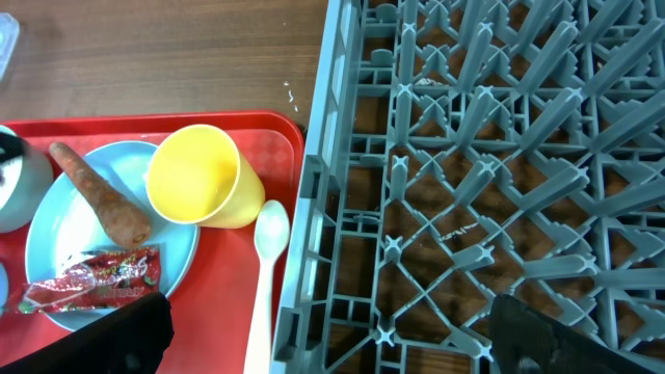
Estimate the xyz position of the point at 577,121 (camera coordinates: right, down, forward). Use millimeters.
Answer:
(203, -53, 274)

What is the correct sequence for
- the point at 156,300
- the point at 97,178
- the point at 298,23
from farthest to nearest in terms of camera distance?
the point at 298,23
the point at 97,178
the point at 156,300

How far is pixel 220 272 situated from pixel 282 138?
140mm

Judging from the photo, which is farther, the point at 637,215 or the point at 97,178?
the point at 97,178

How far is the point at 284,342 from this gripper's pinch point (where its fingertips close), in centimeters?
11.5

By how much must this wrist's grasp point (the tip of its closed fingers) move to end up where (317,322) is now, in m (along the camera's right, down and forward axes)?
(-0.009, 0.067, 0.156)

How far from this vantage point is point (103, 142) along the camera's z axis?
0.375 m

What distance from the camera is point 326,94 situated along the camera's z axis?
0.231m

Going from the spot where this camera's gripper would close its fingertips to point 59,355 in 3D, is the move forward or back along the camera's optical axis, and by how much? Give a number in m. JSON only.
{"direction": "back", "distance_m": 0.036}

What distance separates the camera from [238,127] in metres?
0.347

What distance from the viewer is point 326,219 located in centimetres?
25.6

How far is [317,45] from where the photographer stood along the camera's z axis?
1.204 feet

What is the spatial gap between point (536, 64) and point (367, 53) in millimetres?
152

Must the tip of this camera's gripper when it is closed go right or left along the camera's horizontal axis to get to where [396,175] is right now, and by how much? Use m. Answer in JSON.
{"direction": "right", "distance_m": 0.045}

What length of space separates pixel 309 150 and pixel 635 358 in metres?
0.248

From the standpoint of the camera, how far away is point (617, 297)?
23.7cm

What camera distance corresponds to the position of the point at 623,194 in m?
0.226

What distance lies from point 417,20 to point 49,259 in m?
0.441

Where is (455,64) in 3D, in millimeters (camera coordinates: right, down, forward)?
(120, -115, 319)

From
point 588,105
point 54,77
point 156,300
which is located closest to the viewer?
point 156,300

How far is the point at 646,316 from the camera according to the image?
231 mm

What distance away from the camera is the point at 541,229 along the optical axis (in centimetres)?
26.6

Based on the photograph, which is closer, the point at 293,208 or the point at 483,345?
the point at 483,345

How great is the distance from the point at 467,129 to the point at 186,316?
0.289m

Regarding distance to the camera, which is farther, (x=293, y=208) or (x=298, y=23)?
(x=298, y=23)

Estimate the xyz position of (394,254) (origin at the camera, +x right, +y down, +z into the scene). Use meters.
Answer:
(0.047, 0.050, 0.246)

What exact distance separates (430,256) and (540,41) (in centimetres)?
22.7
